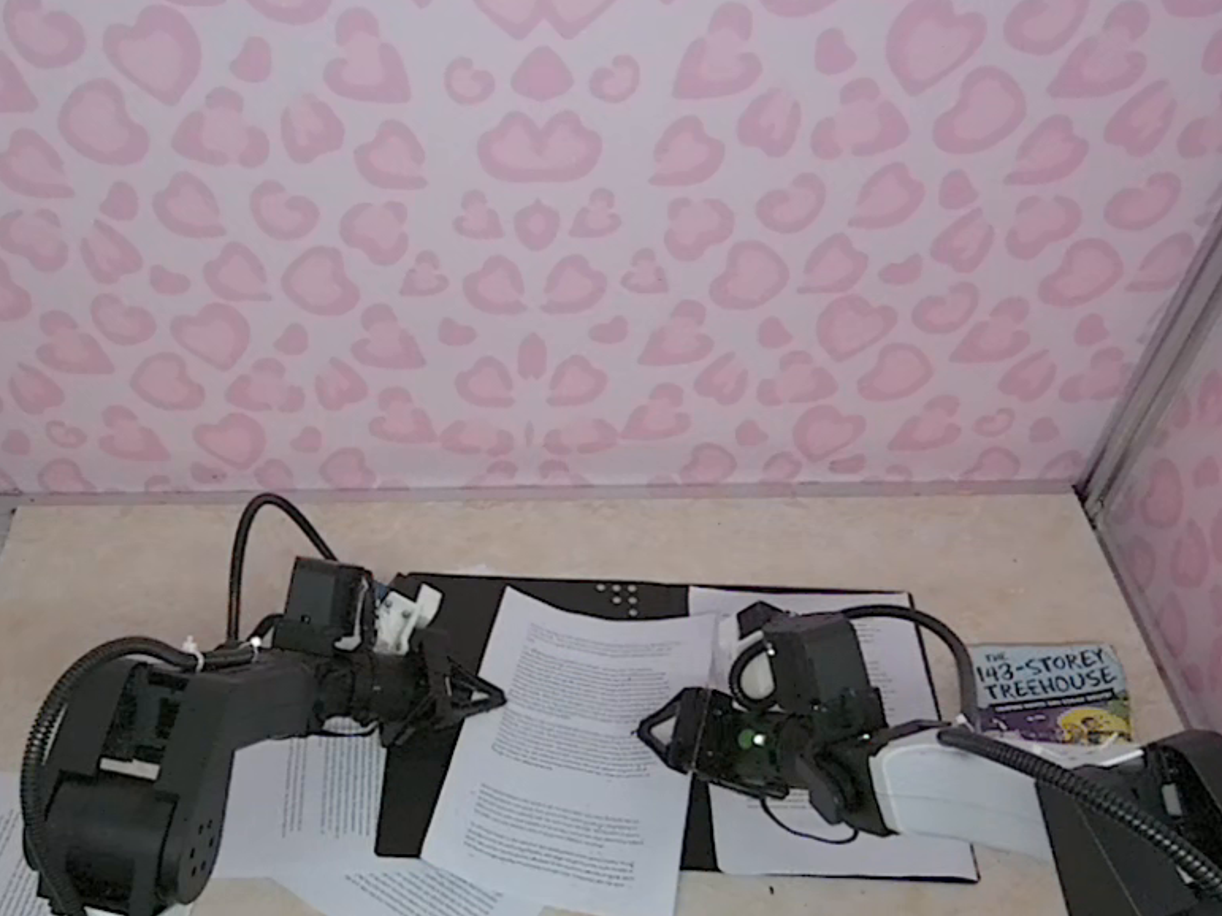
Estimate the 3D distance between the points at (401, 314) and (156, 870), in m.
0.64
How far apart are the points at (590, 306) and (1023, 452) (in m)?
0.51
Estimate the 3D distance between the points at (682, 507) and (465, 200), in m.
0.40
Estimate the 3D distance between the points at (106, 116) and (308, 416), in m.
0.34
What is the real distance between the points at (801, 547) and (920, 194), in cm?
35.2
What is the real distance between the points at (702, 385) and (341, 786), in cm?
52.8
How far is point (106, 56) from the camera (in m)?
0.92
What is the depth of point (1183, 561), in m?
1.15
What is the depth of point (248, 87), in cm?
94.7
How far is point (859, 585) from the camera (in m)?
1.16
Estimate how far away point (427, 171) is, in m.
1.00
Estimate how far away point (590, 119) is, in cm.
97.2
